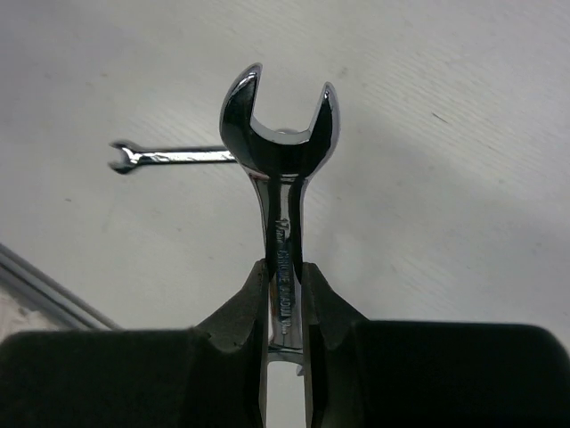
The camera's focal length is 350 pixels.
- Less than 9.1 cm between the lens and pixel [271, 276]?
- No
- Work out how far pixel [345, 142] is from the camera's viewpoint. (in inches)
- Around 9 in
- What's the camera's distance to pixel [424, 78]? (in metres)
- Around 0.20 m
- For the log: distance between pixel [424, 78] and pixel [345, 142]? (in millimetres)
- Around 57 mm
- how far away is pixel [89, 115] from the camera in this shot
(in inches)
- Around 10 in
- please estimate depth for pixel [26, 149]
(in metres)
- Around 0.28 m
